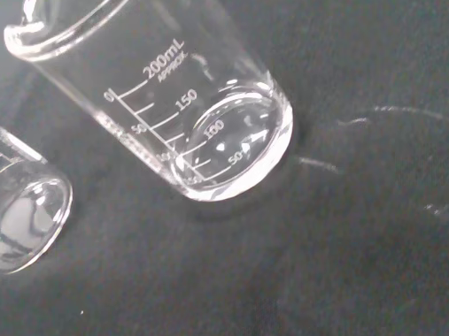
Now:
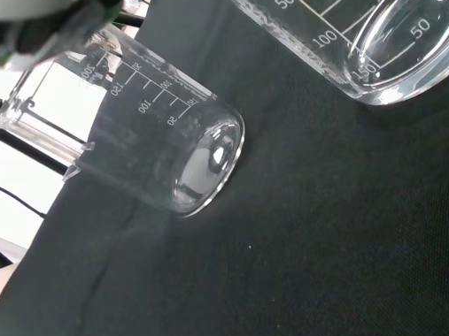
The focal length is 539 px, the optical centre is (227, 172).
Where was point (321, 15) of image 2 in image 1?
[166, 141]
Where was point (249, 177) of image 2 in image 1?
[78, 243]
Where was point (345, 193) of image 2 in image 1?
[171, 272]
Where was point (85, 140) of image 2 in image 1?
out of view
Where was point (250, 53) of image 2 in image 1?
[74, 114]
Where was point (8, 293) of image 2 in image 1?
out of view
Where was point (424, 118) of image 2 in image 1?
[233, 219]
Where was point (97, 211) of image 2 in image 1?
out of view
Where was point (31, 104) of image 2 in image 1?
out of view
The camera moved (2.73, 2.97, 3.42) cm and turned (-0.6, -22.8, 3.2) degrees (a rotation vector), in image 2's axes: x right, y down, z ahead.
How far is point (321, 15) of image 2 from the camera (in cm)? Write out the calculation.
Same point in image 1: (166, 141)
Lens distortion: small
Corrected for the turn = (166, 141) rotated by (0.6, 22.8, -3.2) degrees = (383, 131)
Parallax in y = 131 − 15 = 116 px
Pixels from centre = 131 − 172 = -41 px
Depth = (focal length × move down − pixels from centre × move ahead) ÷ parallax = (539 × 2.97 − (-41) × 3.42) ÷ 116 = (1600.83 − (-140.22)) ÷ 116 = 1741.05 ÷ 116 = 15.0 cm
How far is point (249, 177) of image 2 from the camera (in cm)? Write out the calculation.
Same point in image 1: (78, 243)
Lens distortion: small
Corrected for the turn = (78, 243) rotated by (0.6, 22.8, -3.2) degrees = (300, 237)
Parallax in y = 237 − 177 = 60 px
Pixels from centre = 237 − 172 = 65 px
Depth = (focal length × move down − pixels from centre × move ahead) ÷ parallax = (539 × 2.97 − 65 × 3.42) ÷ 60 = (1600.83 − 222.3) ÷ 60 = 1378.53 ÷ 60 = 23.0 cm
